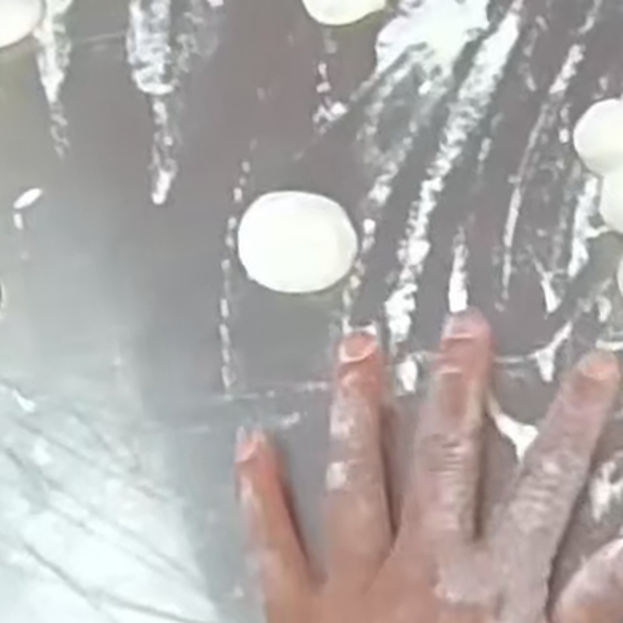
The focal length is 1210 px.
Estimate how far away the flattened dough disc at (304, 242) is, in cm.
43.1
